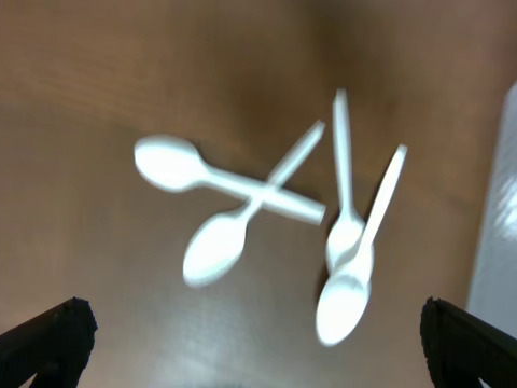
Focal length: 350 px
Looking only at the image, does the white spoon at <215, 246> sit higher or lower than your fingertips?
The white spoon at <215, 246> is higher in the image.
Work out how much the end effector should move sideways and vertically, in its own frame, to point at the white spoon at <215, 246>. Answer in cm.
Move 3.0 centimeters to the left and 9.1 centimeters down.
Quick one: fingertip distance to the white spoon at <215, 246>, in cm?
19.3 centimeters from the fingertips.
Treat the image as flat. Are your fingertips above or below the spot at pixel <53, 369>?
The fingertips appear above the spot at pixel <53, 369> in the image.
